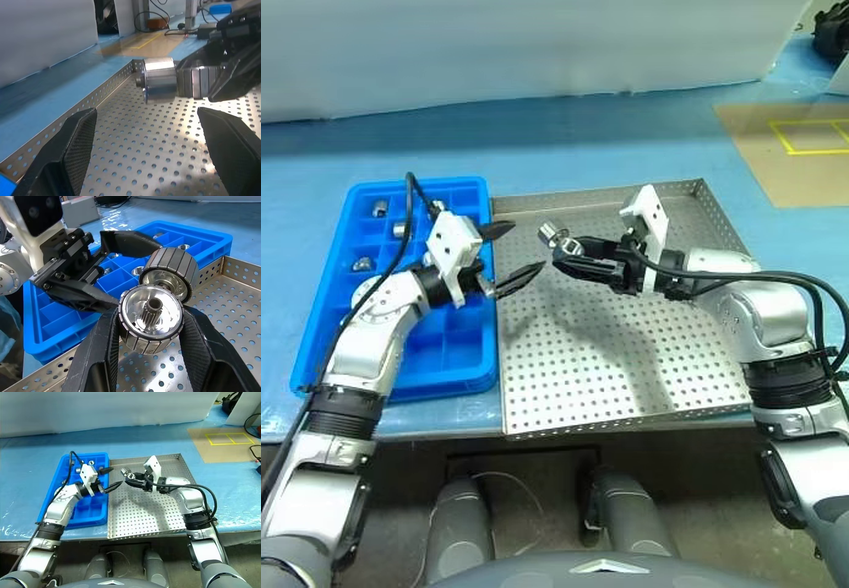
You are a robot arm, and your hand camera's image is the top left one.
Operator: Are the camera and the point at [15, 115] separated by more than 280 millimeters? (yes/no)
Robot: yes
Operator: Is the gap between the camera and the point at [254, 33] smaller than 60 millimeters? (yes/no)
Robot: no
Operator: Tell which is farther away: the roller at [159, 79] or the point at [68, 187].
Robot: the roller at [159, 79]
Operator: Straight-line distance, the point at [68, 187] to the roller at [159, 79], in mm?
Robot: approx. 90 millimeters
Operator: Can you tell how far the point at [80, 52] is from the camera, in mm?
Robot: approx. 779 millimeters
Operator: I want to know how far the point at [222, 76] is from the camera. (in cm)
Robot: approx. 11.1 centimeters
